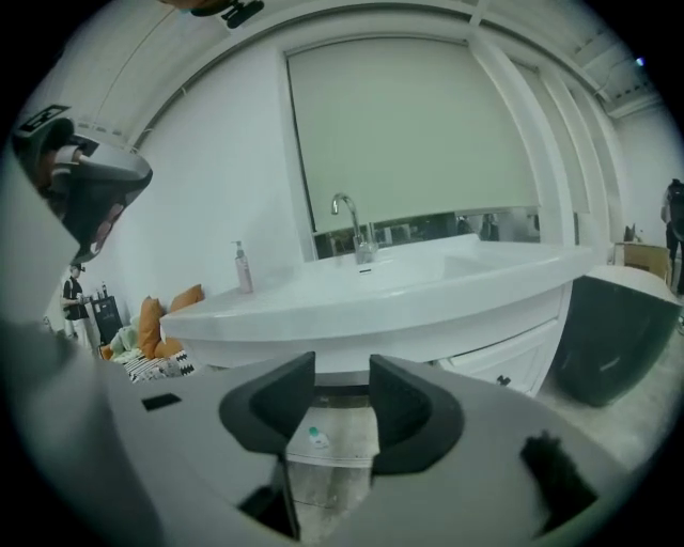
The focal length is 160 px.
1. How far is point column 333, row 158 to point column 329, row 156? I need it in centimeters. Return JSON.
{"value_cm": 2.8}
2. What distance separates point column 358, row 175 from point column 286, row 223? I need it in centimeters. Return JSON.
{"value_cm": 44.6}
3. Find the real distance, not the image one, between point column 326, row 159 and point column 248, row 260. I need it in centimeters. Return JSON.
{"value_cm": 67.5}
4. Is point column 358, row 175 nearer than 50 cm to the camera or not? Return JSON.
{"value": false}
5. Find the distance between point column 329, row 156 and the camera. I need it in centimeters. Return JSON.
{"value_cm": 75.6}
6. Depth reading at point column 326, row 159? I need it in centimeters. Return JSON.
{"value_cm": 76.2}
7. If I'm looking through this camera, how far away is point column 333, row 158? I need it in centimeters. Return JSON.
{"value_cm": 75.6}
